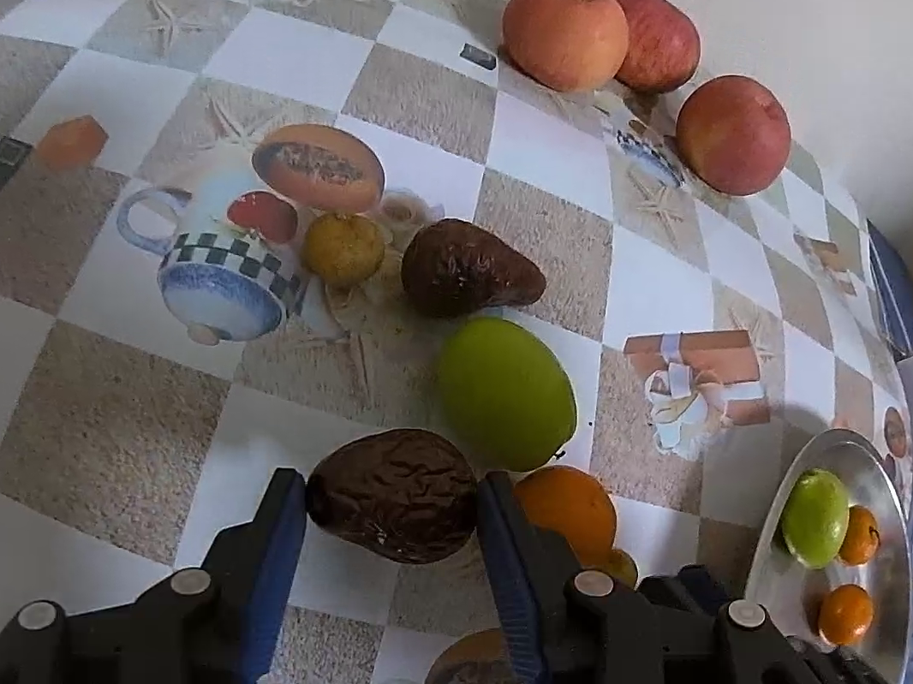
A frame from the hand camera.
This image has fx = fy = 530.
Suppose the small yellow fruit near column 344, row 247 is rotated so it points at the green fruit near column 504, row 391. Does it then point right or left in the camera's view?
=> Right
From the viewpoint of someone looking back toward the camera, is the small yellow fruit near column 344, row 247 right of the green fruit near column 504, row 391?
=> Yes
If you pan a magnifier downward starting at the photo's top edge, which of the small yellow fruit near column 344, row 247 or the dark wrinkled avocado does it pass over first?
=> The small yellow fruit
